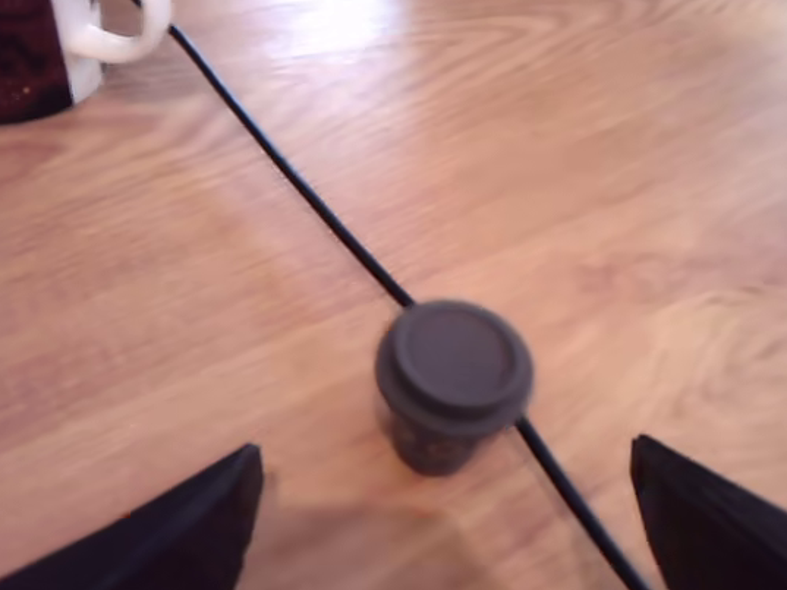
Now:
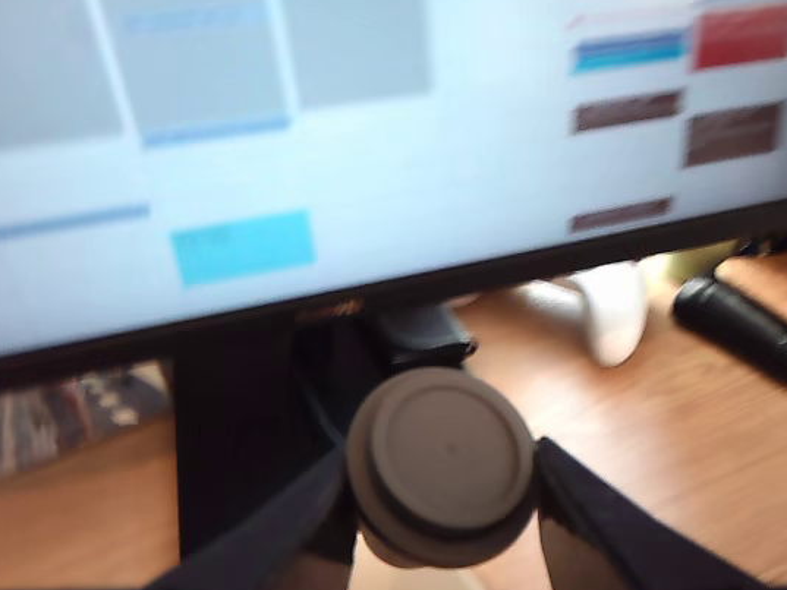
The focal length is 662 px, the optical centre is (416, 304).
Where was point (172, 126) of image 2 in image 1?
out of view
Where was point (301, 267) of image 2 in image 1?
out of view
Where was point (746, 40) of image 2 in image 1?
out of view
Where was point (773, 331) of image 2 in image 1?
out of view
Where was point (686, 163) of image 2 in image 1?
out of view
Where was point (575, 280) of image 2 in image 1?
out of view
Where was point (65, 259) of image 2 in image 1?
out of view
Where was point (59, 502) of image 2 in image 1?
out of view
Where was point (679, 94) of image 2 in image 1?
out of view
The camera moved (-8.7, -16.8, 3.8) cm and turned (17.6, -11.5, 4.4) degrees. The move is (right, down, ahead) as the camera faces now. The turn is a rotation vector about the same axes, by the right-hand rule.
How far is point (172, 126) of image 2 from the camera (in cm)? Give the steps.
Match in image 1: out of view, so can't triangulate
Depth by eye ≈ 26.2 cm
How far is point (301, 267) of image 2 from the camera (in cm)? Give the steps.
Match in image 1: out of view, so can't triangulate
Depth by eye ≈ 30.5 cm
